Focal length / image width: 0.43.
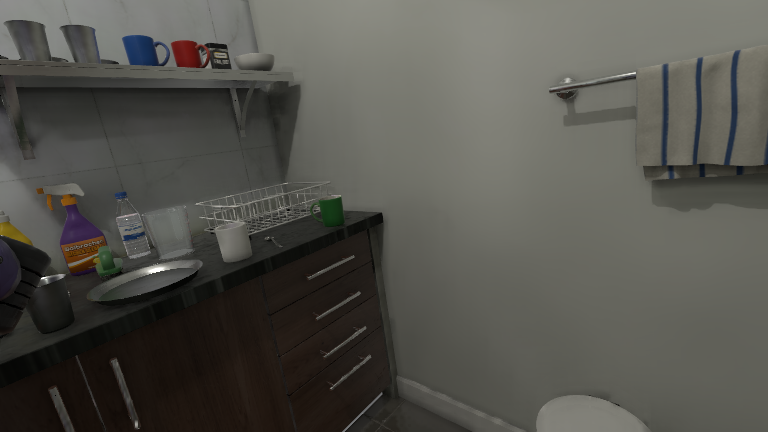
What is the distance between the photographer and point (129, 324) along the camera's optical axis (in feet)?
2.34

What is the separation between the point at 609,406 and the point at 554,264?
360 mm

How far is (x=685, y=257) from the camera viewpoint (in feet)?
2.48

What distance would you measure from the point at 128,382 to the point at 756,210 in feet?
4.36

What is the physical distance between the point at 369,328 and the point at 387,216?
0.44 m

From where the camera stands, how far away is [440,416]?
136.8 centimetres

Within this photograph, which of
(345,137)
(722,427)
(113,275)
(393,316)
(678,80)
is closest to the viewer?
(678,80)

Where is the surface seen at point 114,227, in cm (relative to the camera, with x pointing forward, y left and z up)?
(115.9, 89.6, -3.8)

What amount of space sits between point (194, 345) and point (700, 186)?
3.892ft

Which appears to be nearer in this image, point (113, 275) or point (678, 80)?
point (678, 80)

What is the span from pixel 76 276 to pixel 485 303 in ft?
4.07

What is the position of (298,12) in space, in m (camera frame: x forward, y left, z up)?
(1.304, 0.320, 0.762)

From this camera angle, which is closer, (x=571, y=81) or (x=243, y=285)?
(x=571, y=81)

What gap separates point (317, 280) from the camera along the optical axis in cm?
114.4

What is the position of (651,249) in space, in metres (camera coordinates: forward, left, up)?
(0.793, -0.609, -0.076)

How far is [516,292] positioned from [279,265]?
69.5 cm

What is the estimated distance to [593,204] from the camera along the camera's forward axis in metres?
0.84

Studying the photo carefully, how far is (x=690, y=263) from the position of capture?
2.476 feet

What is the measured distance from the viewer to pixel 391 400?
1.49 m

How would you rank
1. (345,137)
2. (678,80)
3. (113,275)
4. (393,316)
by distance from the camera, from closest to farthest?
(678,80) → (113,275) → (345,137) → (393,316)

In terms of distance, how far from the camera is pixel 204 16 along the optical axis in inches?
52.85

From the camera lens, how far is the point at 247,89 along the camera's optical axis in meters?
1.49

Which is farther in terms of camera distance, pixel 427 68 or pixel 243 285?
pixel 427 68
